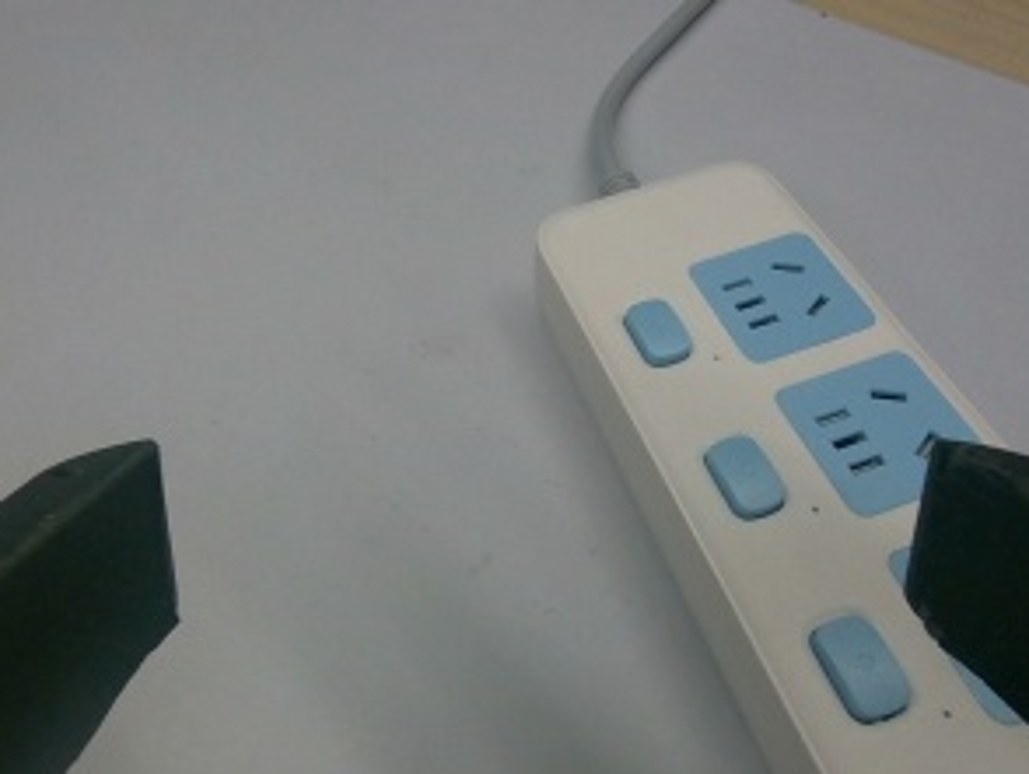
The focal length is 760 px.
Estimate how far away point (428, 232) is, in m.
0.251
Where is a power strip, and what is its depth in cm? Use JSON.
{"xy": [768, 394], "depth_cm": 17.1}
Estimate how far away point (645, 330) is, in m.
0.181
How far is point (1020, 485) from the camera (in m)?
0.076
